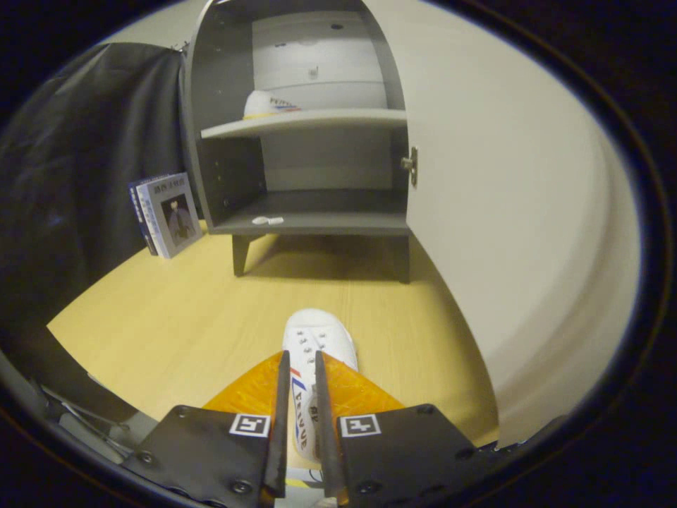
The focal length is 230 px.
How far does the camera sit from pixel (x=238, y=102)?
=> roughly 387 mm
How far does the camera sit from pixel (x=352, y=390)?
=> roughly 97 mm
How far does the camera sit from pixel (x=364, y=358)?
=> roughly 300 mm
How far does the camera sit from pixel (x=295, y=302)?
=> roughly 411 mm
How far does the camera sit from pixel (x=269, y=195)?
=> roughly 616 mm
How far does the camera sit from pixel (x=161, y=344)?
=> roughly 285 mm
